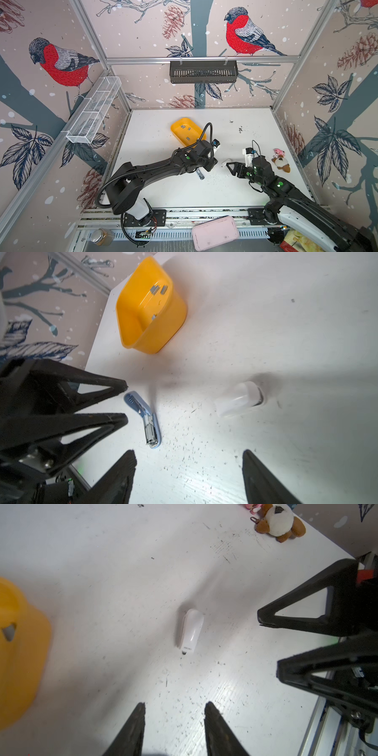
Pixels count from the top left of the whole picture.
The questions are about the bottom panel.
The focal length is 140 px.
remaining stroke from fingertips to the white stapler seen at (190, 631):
12 centimetres
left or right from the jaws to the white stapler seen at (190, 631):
Right
